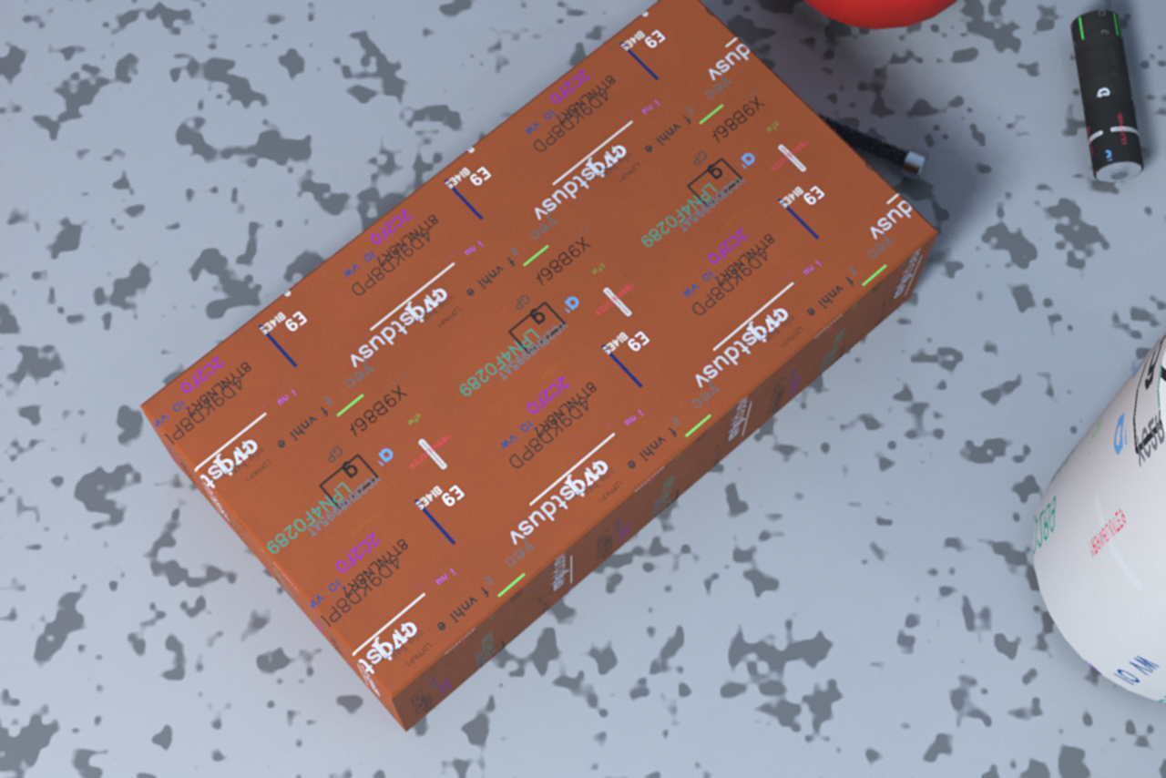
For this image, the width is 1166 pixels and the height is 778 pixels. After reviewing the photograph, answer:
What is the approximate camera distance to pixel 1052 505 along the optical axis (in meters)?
0.517

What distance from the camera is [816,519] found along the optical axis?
1.783 feet

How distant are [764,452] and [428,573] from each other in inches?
4.40

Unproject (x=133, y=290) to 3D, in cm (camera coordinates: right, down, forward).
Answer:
(-12.9, -2.8, 56.5)

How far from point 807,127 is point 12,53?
0.792ft

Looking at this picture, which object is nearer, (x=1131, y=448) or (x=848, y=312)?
(x=1131, y=448)

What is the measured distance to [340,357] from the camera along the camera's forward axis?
508mm

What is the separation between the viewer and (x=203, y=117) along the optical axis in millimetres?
584

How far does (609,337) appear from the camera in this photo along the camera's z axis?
510mm

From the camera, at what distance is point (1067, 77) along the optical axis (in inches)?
23.25

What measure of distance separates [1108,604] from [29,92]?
342 mm

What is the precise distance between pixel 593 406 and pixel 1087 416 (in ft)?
0.486

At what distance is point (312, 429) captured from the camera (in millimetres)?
501

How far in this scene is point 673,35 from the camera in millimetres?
541

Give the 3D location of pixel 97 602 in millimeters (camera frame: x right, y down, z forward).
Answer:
(-132, 58, 534)

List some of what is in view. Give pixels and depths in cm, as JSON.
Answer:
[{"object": "box", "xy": [541, 350], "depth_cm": 50.9}, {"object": "battery", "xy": [1107, 97], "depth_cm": 57.3}]

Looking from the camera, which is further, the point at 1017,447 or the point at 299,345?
the point at 1017,447

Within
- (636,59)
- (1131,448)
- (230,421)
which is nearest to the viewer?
(1131,448)
